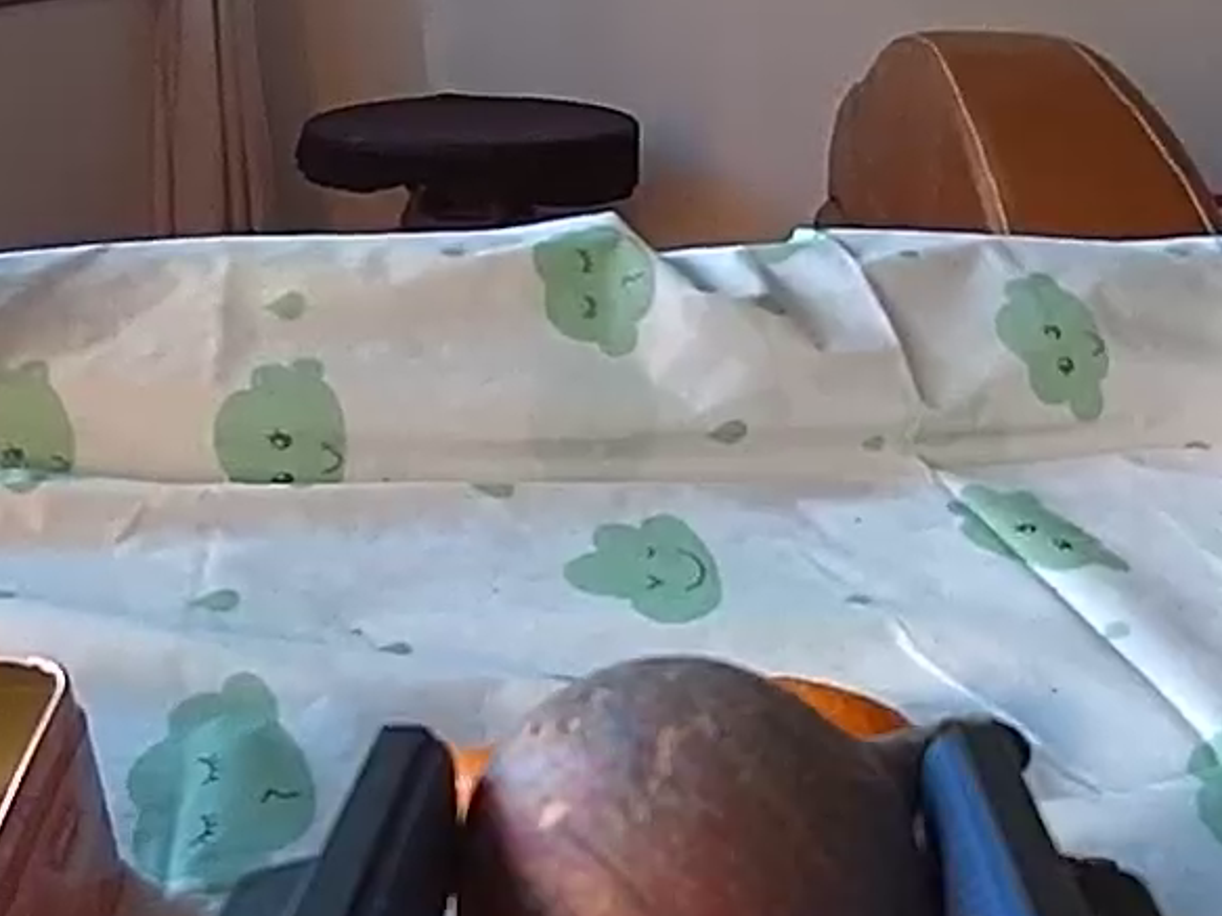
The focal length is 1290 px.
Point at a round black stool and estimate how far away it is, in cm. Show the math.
Pixel: (472, 156)
Edge pixels: (296, 160), (638, 160)
Apparent span = 638 - 296 = 342 px
Physical span ≈ 58.2 cm
Distance from the camera = focal length * physical span / apparent span = 1290 * 58.2 / 342 = 219.5 cm
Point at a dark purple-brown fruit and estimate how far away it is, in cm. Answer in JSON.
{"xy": [694, 885], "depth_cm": 9.9}
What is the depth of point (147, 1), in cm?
215.4
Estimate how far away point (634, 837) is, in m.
0.102
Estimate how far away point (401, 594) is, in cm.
34.8
